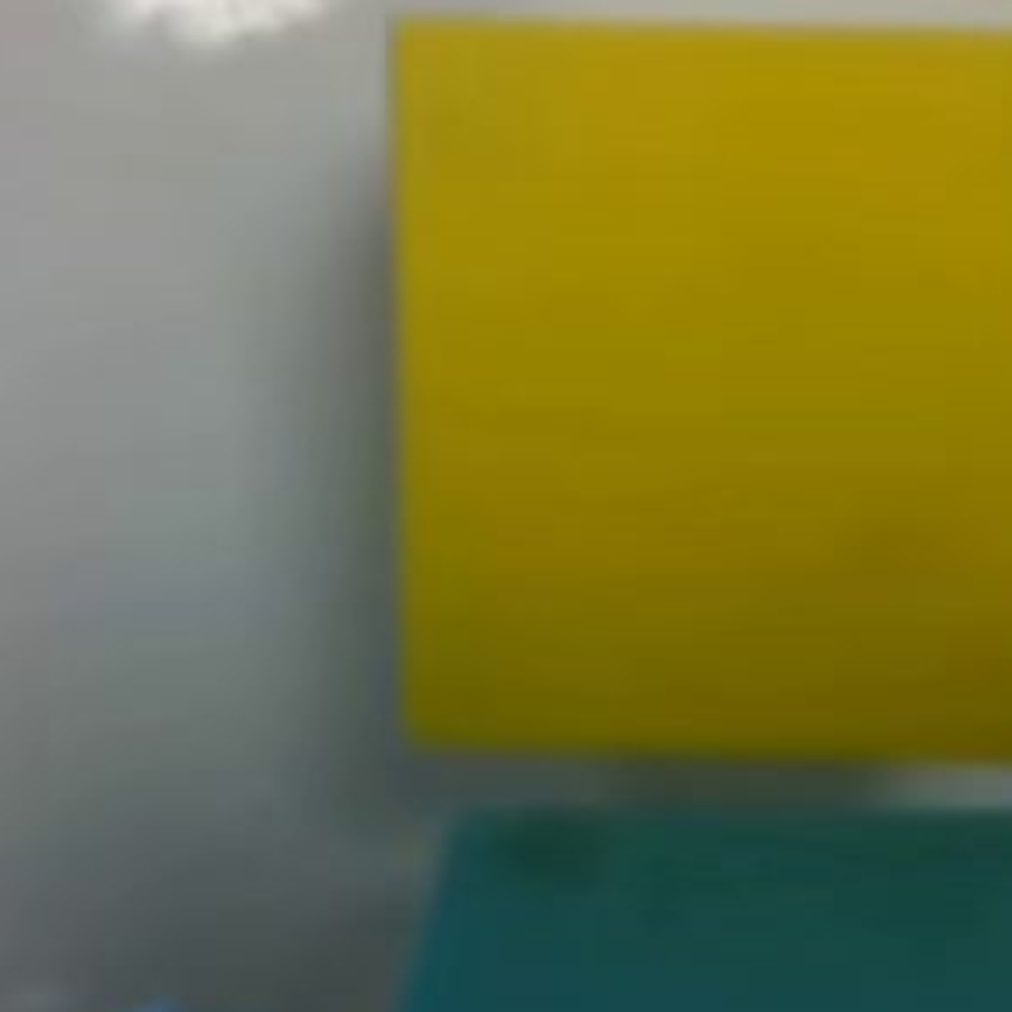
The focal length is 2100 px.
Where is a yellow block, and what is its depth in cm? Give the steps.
Position in the image: (772, 306)
Opposite edges: (763, 751), (779, 30)
Span in pixels = sqrt((779 - 763)^2 + (751 - 30)^2) = 721 px
Physical span ≈ 3.9 cm
Depth = focal length * physical span / span in pixels = 2100 * 3.9 / 721 = 11.4 cm
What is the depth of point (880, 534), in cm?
11.5
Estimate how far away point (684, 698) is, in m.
0.12
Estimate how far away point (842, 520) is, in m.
0.12
